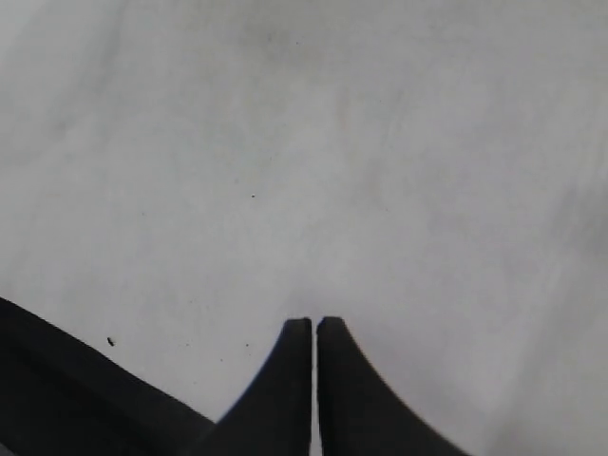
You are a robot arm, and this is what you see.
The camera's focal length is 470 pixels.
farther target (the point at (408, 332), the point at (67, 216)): the point at (67, 216)
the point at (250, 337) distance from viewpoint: 33.0 cm
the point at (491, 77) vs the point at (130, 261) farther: the point at (130, 261)
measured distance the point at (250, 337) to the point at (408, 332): 11.1 cm
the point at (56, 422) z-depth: 37.7 cm
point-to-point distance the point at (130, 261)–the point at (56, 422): 14.3 cm
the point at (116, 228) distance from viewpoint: 37.8 cm
